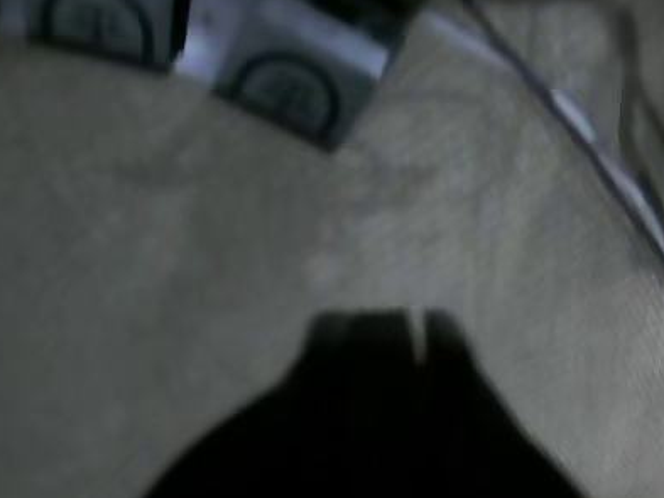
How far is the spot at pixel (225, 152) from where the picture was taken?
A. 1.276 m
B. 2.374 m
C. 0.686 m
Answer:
C. 0.686 m
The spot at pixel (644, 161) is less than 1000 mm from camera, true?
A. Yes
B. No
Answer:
A. Yes
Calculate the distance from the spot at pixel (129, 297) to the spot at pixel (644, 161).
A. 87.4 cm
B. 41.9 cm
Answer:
B. 41.9 cm
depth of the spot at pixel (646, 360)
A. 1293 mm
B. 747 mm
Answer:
B. 747 mm
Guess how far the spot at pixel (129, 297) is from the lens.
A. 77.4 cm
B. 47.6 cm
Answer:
A. 77.4 cm
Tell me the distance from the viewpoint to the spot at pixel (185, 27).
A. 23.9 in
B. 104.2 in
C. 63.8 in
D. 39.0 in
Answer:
A. 23.9 in
